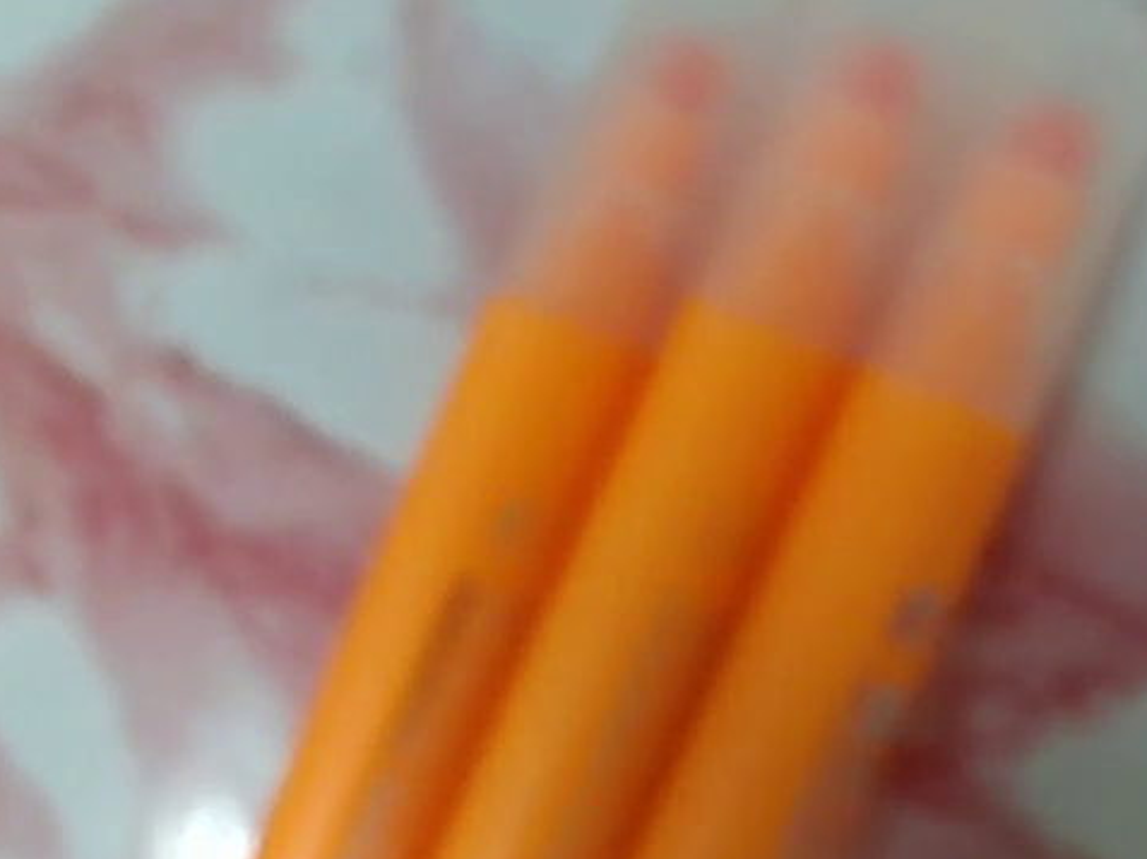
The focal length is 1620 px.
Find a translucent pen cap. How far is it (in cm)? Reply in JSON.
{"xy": [1044, 191], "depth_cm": 13.0}
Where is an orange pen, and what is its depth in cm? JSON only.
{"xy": [746, 833], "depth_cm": 12.2}
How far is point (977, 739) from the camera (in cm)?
13.2
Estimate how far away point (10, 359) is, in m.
0.156
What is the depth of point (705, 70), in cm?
14.0
